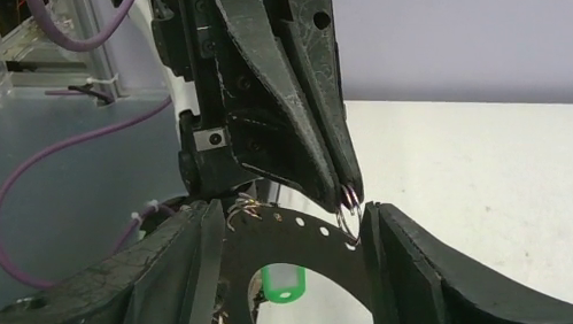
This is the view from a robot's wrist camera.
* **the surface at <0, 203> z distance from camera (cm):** 61.4
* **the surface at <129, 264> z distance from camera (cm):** 9.6
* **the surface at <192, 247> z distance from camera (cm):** 11.5
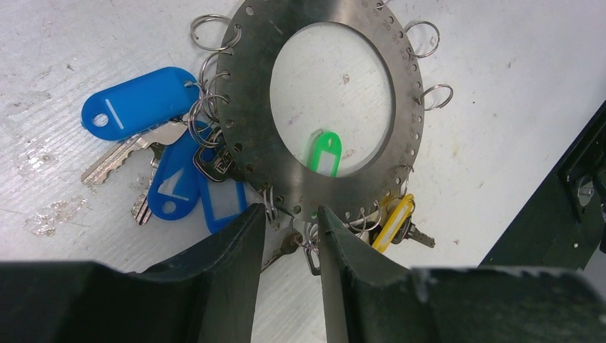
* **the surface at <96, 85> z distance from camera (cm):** 12.9
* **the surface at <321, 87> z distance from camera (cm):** 17.6
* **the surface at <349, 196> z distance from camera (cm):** 18.5
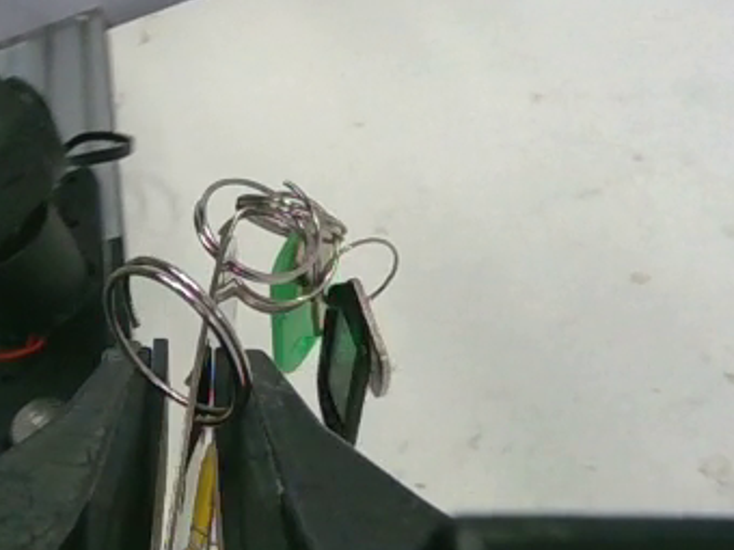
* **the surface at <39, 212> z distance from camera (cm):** 44.6
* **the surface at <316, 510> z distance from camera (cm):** 8.2
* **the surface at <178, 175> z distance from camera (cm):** 55.4
